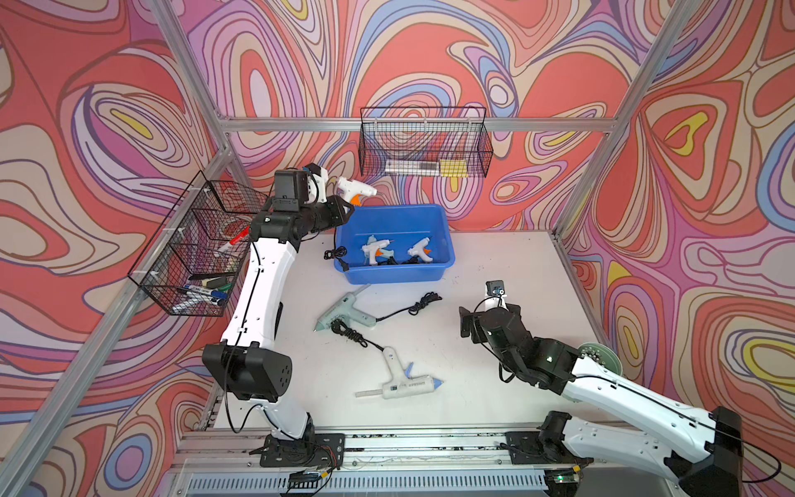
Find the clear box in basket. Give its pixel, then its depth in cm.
(416, 167), 83.7 cm
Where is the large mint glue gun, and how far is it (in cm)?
(346, 307), 98.0 cm
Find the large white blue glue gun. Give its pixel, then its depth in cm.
(400, 384), 81.5 cm
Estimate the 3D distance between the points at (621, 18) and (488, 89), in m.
0.329
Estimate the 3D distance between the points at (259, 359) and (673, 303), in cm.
91.7
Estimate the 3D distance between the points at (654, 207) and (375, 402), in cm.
90.4
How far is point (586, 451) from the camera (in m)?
0.595
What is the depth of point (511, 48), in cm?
79.3
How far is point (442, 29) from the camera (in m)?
0.766
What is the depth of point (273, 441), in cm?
64.1
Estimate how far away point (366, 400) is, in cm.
82.7
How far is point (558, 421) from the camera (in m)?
0.680
